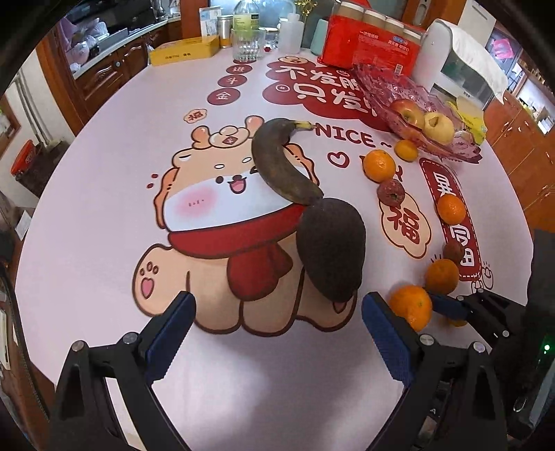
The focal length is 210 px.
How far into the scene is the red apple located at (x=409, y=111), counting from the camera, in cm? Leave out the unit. 24
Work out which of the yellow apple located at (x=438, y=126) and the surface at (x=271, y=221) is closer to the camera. surface at (x=271, y=221)
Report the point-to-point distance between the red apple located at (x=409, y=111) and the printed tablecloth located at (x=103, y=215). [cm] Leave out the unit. 44
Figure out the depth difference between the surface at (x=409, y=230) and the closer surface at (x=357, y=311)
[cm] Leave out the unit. 4
